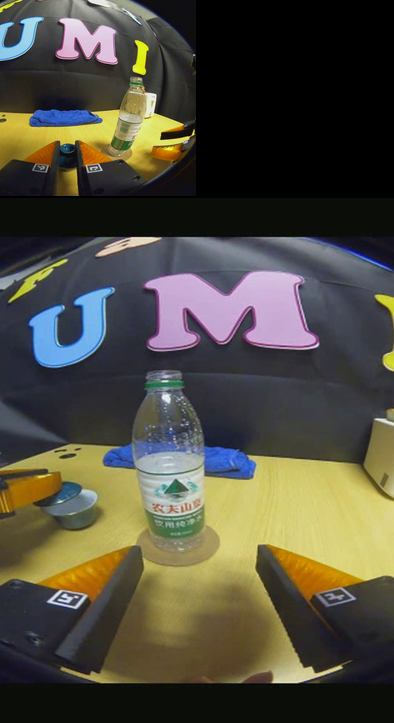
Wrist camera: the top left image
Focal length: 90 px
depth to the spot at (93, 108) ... 23 inches
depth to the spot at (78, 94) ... 19 inches
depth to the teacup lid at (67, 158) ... 4 inches
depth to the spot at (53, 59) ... 14 inches
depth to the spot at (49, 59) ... 14 inches
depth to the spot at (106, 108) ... 25 inches
